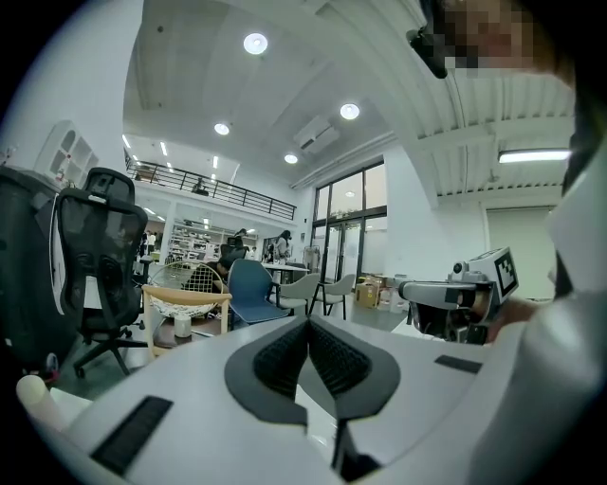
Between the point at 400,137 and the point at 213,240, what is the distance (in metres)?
6.180

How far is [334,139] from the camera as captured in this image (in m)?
4.359

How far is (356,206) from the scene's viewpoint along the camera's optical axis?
4750 millimetres

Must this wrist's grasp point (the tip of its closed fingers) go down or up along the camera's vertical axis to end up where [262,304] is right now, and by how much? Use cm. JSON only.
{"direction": "down", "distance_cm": 50.2}

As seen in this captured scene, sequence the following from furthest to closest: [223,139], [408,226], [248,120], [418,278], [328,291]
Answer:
[223,139] > [248,120] > [408,226] > [418,278] > [328,291]

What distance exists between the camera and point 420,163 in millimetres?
1537

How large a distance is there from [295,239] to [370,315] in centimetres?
464.5

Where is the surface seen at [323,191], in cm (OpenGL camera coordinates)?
(82.9, 236.0, -615.0)

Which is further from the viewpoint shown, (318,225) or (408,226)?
(318,225)

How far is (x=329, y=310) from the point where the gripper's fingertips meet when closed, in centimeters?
222.2

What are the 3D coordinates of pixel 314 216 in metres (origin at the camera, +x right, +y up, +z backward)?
(0.402, 1.244, -6.243)

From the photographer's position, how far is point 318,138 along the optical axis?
4.365 metres

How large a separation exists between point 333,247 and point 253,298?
429.3cm

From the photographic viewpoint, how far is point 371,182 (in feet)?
14.587

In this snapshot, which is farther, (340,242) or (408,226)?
(340,242)

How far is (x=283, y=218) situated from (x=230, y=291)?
5.584 m

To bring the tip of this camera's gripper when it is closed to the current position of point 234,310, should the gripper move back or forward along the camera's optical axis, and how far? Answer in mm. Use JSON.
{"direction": "forward", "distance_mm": 886}

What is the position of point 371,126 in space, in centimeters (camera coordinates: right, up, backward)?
(223.3, 401.2, -378.7)

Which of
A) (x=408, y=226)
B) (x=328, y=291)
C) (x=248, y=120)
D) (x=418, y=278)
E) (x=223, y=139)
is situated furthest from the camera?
(x=223, y=139)

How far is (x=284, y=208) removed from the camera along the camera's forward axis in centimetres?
662.7

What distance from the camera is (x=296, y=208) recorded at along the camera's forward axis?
6.813 metres

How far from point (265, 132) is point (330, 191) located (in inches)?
140.10

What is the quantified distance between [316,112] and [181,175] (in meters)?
5.301

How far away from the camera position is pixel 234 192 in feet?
17.904

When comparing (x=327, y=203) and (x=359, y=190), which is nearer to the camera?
(x=359, y=190)

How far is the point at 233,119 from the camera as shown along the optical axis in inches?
152.14

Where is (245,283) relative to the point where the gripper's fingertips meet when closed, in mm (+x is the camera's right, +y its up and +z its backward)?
(-549, -301, -1103)
